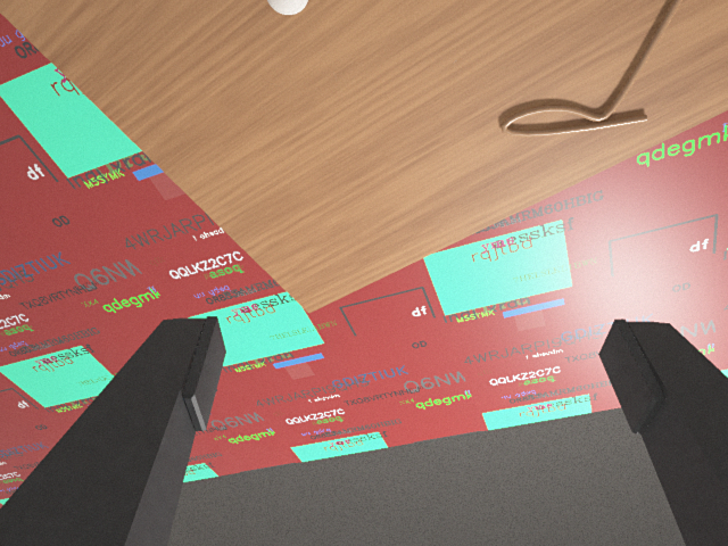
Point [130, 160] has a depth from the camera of 443 mm.
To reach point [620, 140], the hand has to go right.
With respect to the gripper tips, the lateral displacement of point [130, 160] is 208 mm to the left.
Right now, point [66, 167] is 449 mm from the gripper tips.
